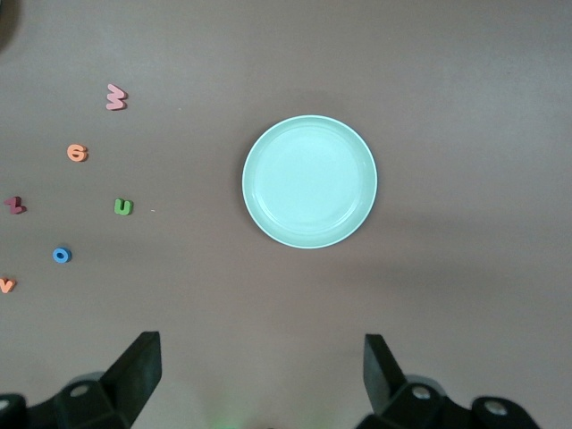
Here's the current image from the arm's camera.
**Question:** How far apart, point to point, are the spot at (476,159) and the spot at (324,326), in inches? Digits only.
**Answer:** 14.3

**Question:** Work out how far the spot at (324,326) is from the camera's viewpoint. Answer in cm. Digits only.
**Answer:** 59.3

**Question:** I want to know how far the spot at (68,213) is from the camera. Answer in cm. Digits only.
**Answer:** 54.8

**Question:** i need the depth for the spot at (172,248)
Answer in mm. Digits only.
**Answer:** 561

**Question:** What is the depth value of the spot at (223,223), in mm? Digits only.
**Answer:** 550

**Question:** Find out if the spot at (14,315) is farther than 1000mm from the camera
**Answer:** No.

